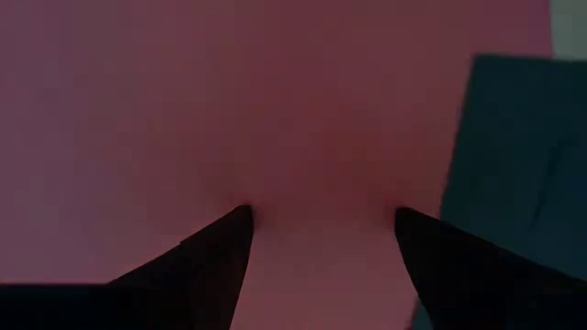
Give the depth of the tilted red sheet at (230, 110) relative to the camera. 9.4 centimeters
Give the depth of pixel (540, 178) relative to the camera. 11.0 centimeters
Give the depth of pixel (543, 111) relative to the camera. 10.2 centimeters
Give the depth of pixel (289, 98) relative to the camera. 9.4 centimeters
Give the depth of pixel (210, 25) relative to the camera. 8.6 centimeters
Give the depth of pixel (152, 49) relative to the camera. 8.8 centimeters
